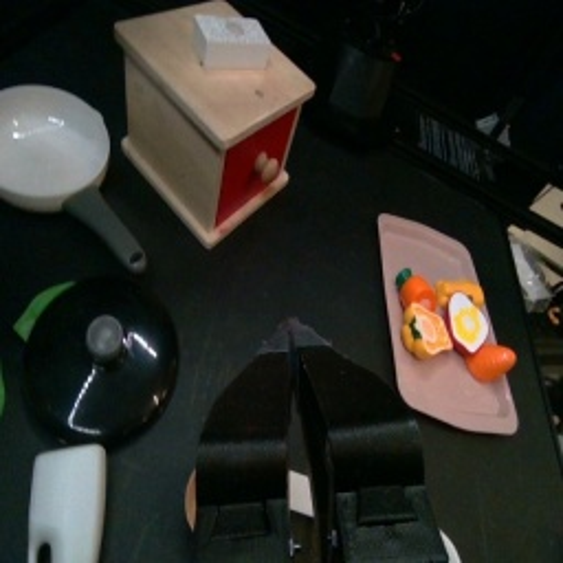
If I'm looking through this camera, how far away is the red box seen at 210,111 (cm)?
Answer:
32.5 cm.
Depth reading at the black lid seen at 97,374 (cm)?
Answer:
27.1 cm.
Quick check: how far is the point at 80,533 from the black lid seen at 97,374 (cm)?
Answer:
8.5 cm.
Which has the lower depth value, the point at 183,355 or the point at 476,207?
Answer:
The point at 183,355.
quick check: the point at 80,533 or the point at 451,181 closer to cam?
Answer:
The point at 80,533.
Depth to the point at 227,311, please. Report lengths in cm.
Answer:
36.6 cm.
